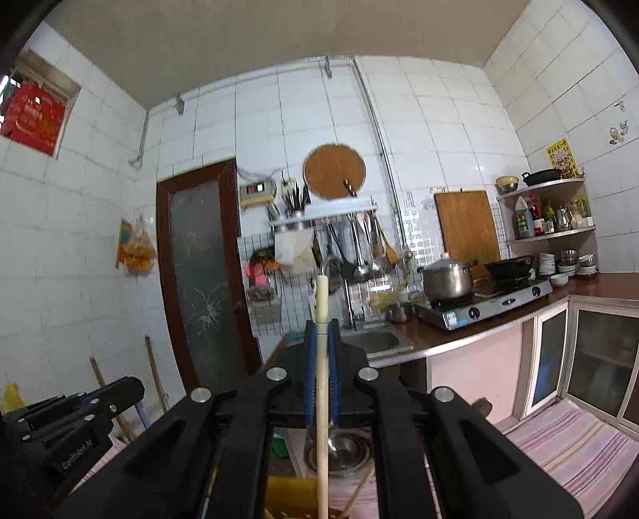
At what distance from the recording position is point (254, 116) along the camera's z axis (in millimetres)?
1446

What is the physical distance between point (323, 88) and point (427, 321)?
5.398 ft

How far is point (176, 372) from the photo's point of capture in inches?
55.46

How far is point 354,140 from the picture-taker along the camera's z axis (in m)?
1.415

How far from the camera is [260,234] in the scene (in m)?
1.403

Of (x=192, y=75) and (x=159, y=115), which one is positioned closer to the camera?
(x=192, y=75)

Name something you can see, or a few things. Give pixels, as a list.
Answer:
- wooden handle (322, 399)

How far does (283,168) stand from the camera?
141.6 cm

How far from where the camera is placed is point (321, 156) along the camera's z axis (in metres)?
1.393

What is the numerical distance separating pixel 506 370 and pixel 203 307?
68.85 inches

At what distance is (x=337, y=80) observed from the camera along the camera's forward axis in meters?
1.441

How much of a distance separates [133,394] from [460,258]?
1.572 meters

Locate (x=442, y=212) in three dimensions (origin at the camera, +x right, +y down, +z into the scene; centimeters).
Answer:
(75.2, -30.4, 136.3)

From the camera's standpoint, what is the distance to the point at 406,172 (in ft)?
4.577

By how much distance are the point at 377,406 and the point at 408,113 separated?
72.18 inches

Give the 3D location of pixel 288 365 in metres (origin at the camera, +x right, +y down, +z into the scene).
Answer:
(-0.012, 0.038, 0.084)

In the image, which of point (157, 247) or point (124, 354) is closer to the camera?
point (124, 354)
